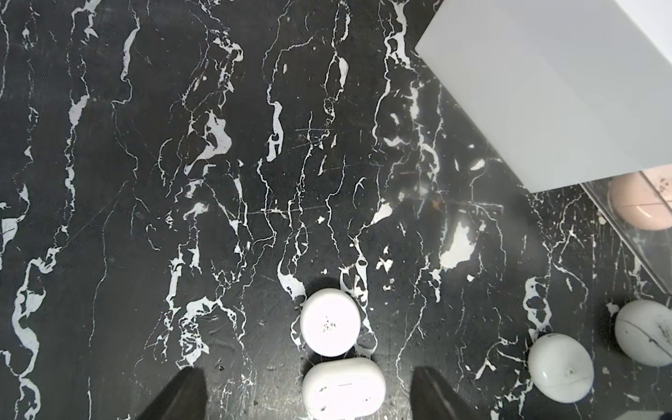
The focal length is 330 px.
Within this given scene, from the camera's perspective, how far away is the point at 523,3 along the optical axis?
0.21m

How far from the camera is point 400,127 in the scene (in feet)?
1.00

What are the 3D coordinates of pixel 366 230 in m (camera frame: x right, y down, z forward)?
(0.026, 0.016, 0.294)

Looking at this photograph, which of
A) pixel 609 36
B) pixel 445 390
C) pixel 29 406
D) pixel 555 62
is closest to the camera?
pixel 445 390

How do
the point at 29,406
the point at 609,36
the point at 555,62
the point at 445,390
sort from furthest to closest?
1. the point at 29,406
2. the point at 555,62
3. the point at 609,36
4. the point at 445,390

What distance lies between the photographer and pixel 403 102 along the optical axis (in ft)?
1.01

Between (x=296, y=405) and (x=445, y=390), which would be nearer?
(x=445, y=390)

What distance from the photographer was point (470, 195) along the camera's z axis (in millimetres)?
307

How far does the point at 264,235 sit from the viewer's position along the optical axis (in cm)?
28.3

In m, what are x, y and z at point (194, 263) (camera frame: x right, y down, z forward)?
(-0.123, 0.043, 0.273)

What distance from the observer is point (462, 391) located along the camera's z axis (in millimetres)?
293

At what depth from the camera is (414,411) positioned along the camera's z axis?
0.10 m

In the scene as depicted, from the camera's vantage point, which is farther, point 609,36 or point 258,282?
point 258,282

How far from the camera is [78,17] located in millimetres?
279

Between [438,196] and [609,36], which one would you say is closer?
[609,36]

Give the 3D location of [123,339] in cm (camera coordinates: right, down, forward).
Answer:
(-17.8, 10.1, 26.1)

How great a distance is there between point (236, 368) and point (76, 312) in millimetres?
141

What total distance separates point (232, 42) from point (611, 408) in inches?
17.96

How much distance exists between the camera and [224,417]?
0.27m

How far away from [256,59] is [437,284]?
0.831ft

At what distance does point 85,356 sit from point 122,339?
32mm

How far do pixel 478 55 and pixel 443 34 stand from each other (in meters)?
0.04

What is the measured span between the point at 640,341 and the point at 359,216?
0.824 feet
